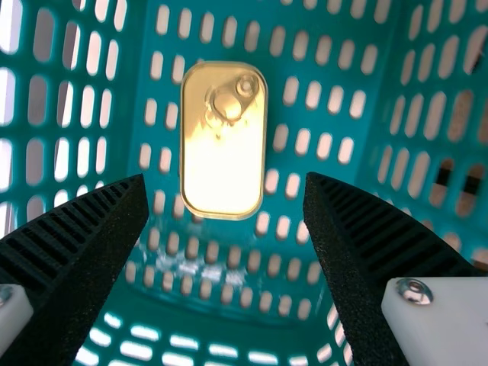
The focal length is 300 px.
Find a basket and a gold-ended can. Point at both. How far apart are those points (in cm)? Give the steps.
Basket: pixel (377, 81), depth ≈ 22.9 cm
Gold-ended can: pixel (224, 94), depth ≈ 19.9 cm
Offset in the image plane ≈ 11.7 cm
Depth offset = 22.9 - 19.9 = 3.0 cm
Straight-line distance = √(offset in the image plane² + depth offset²) = √(11.7² + 3.0²) = 12.1 cm
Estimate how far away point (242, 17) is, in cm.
22.6
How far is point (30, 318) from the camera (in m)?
0.065
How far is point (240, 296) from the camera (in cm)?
27.1
